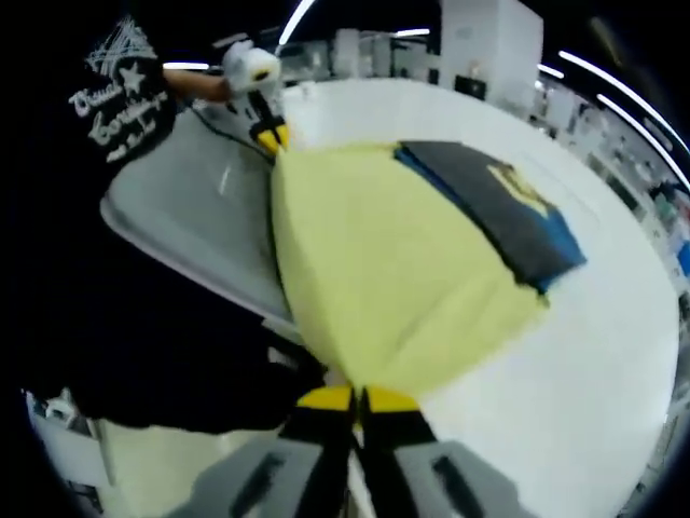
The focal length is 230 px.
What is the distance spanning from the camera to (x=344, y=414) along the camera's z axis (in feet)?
0.270

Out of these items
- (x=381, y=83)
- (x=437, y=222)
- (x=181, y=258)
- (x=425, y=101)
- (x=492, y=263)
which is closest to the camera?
(x=181, y=258)

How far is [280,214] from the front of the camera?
0.179 meters

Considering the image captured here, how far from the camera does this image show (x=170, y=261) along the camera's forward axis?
0.086 metres

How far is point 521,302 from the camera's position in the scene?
0.539 ft

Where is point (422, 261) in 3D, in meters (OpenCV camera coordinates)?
(0.053, -0.013, 0.171)

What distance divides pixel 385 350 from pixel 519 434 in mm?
134

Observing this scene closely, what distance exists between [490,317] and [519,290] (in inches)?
2.13

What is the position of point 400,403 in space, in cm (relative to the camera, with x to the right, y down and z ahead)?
(2.1, 5.6, 9.0)

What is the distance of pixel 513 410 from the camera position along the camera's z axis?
0.119 m

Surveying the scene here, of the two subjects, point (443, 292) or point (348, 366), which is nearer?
point (348, 366)

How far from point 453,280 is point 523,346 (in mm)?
90

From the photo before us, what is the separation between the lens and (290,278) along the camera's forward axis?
0.501ft

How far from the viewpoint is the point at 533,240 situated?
0.202 metres

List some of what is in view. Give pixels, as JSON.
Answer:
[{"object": "black printed shirt", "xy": [119, 109]}, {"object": "grey chair", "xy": [183, 206]}]

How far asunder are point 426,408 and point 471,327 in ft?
0.213

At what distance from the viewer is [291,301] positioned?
149 mm

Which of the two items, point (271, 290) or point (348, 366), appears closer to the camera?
point (348, 366)
